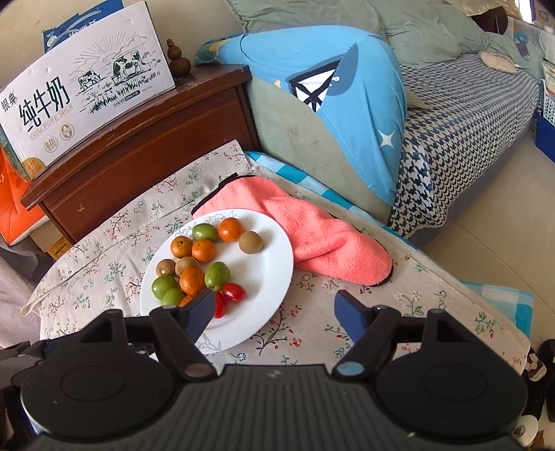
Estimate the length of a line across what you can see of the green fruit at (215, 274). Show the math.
True size: about 2.6 cm
Edge pixels: (208, 268), (225, 283)
Size in the image = sqrt((225 - 208)^2 + (283 - 268)^2) = 23 px
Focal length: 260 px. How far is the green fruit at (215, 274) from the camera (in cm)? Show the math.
Distance from the camera = focal length * true size / size in the image = 260 * 2.6 / 23 = 29.4 cm
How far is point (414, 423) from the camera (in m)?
0.035
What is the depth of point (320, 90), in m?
0.282
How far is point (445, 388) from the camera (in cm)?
4.2
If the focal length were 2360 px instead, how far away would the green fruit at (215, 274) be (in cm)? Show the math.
Distance from the camera = focal length * true size / size in the image = 2360 * 2.6 / 23 = 266.8 cm
